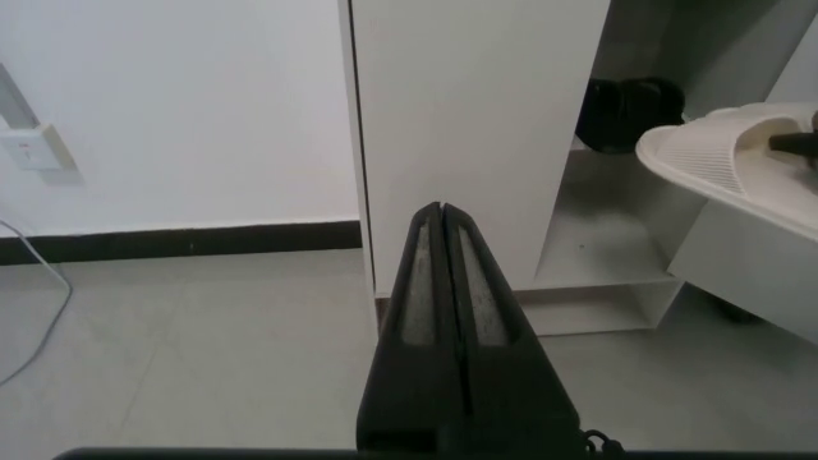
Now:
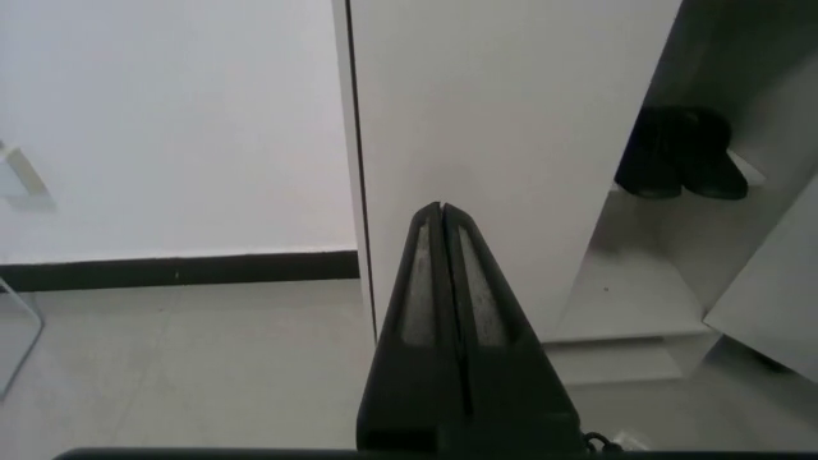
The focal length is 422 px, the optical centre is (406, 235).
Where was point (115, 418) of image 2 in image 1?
[142, 367]
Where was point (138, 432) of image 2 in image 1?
[164, 378]
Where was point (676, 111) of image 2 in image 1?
[638, 83]
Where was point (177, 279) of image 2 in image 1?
[192, 249]
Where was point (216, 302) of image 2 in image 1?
[229, 269]
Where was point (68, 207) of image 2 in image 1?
[94, 181]
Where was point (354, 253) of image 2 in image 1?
[357, 225]
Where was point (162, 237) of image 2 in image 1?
[179, 208]
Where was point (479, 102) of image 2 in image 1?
[456, 64]
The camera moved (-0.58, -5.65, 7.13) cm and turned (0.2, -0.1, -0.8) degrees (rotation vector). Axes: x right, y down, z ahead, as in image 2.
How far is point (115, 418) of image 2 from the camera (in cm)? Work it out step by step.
In image 1: (142, 367)
Lens distortion: small
Without the rotation = (142, 367) rotated by (-0.2, 0.1, 0.8) degrees = (141, 365)
Shift in y = 365 - 418 = -53 px
Pixels from centre = 365 - 235 = 130 px
Depth = (focal length · move down - pixels from centre · move ahead) / shift = (422 · (-5.65) - 130 · 7.13) / (-53) = (-2384.3 - 926.9) / (-53) = -3311.2 / (-53) = 62.5 cm
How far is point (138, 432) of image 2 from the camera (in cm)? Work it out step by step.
In image 1: (164, 378)
Lens distortion: small
Without the rotation = (164, 378) rotated by (-0.2, 0.1, 0.8) degrees = (163, 376)
Shift in y = 376 - 432 = -56 px
Pixels from centre = 376 - 235 = 141 px
Depth = (focal length · move down - pixels from centre · move ahead) / shift = (422 · (-5.65) - 141 · 7.13) / (-56) = (-2384.3 - 1005.33) / (-56) = -3389.63 / (-56) = 60.5 cm
